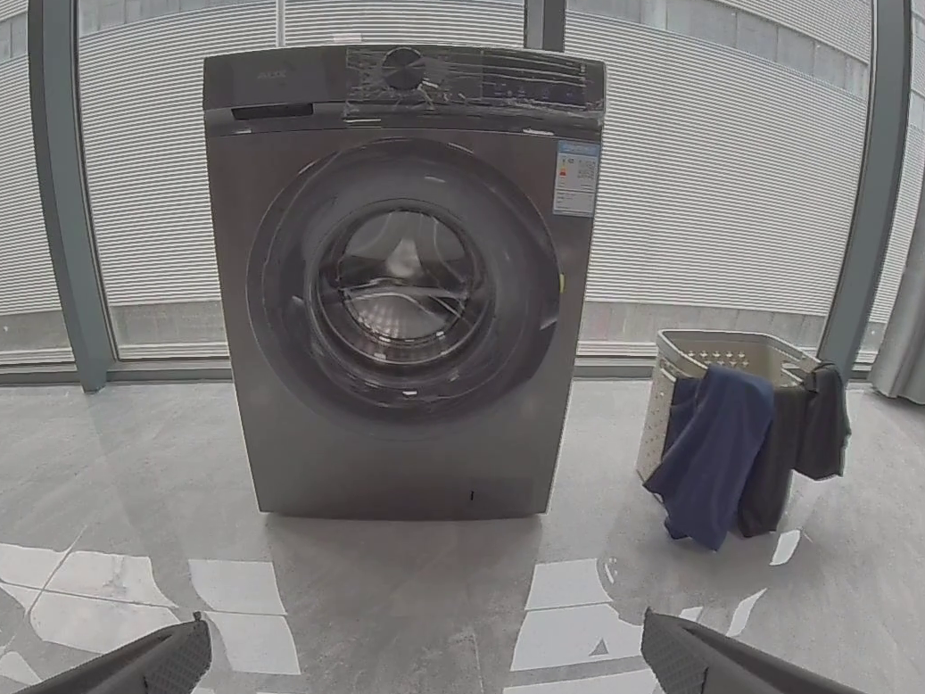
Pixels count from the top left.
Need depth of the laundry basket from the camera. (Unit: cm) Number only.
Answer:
86.0
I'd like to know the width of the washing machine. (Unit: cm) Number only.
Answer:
57.7
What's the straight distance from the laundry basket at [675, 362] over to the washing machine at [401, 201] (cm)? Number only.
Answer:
62.5
